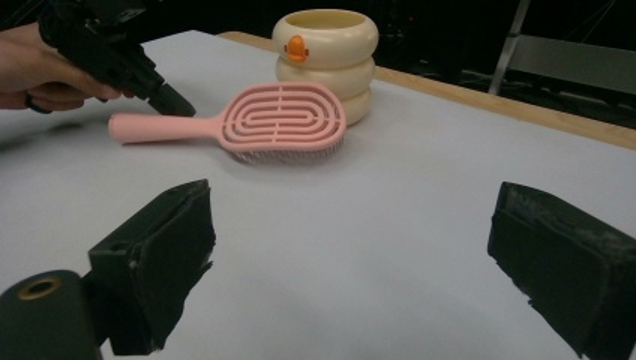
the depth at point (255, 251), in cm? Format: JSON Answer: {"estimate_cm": 22.2}
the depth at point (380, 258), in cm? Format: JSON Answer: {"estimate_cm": 21.6}
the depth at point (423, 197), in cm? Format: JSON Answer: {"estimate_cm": 26.1}
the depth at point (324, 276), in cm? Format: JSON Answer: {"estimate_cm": 20.5}
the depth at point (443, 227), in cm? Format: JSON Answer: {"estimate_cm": 23.6}
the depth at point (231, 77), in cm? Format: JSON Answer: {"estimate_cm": 45.5}
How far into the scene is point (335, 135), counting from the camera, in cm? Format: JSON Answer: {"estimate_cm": 27.6}
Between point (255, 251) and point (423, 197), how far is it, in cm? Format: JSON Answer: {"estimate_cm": 13.7}
